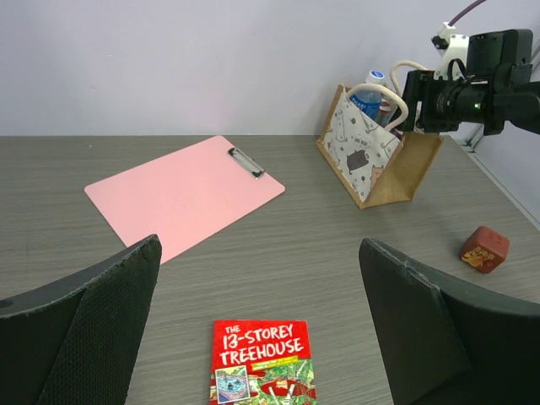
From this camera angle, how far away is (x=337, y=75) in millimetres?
717

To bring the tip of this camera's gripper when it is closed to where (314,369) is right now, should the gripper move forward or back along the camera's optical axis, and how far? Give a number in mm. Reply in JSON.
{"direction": "forward", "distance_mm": 292}

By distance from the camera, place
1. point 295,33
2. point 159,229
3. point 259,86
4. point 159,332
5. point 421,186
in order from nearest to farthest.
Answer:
point 159,332, point 159,229, point 295,33, point 259,86, point 421,186

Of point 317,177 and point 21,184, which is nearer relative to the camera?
point 21,184

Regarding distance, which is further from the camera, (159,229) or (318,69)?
(318,69)

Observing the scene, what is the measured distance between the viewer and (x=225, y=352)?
1.381ft

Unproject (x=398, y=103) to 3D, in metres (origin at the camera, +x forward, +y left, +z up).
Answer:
(0.532, -0.206, 0.163)

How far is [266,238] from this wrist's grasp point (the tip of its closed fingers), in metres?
0.430

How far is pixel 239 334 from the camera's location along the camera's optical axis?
43.9 centimetres

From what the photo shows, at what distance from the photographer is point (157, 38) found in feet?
1.887

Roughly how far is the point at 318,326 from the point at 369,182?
12.07 inches

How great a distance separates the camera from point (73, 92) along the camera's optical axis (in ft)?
1.998

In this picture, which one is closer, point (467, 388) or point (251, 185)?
point (467, 388)

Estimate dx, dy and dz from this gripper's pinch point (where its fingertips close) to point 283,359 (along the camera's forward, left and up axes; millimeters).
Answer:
(277, -19, -183)

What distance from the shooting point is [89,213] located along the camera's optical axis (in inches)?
21.55

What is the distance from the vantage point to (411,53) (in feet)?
2.366

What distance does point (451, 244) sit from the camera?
2.120ft

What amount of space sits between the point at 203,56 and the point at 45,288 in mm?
612

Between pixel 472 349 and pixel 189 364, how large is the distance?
0.415 m

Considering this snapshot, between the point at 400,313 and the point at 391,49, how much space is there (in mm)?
729

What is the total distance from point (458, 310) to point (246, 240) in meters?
0.498

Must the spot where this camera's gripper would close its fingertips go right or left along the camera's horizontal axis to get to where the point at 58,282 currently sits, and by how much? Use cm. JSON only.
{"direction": "left", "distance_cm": 5.7}

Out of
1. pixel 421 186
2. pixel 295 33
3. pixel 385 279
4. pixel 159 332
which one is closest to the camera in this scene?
pixel 385 279

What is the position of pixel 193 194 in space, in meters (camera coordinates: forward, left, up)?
(0.617, 0.144, 0.018)

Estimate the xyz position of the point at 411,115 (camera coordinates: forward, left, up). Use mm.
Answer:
(560, -239, 152)

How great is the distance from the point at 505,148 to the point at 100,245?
0.998 meters

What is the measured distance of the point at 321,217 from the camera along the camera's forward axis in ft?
2.082
